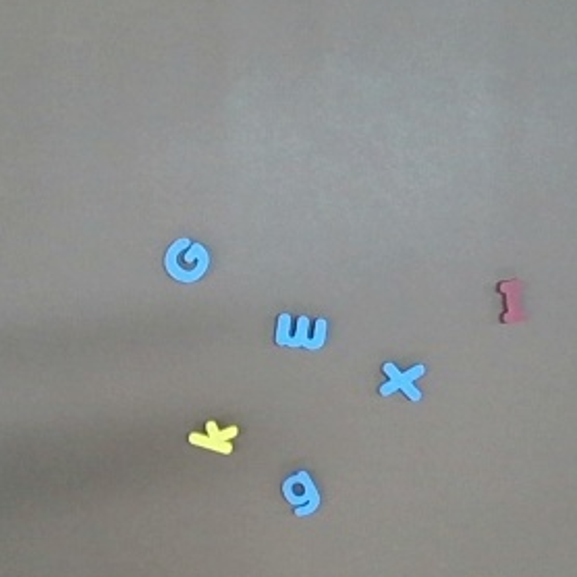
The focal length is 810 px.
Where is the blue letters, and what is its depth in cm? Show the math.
Position in the image: (299, 335)
Edge pixels: (274, 329), (328, 334)
Apparent size = sqrt((328 - 274)^2 + (334 - 329)^2) = 54 px
Physical size: about 4.0 cm
Depth = focal length * physical size / apparent size = 810 * 4.0 / 54 = 60.0 cm
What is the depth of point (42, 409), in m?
0.596
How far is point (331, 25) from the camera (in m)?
0.572
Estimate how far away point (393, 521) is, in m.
0.623
